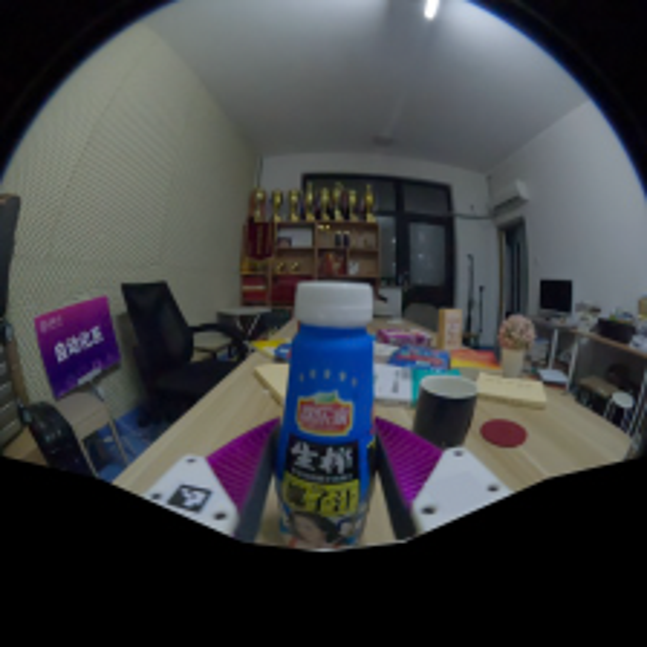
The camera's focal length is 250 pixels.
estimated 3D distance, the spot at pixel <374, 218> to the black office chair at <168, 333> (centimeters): 265.8
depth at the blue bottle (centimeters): 11.1
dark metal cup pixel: <446, 408>
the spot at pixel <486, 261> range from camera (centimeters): 308.5
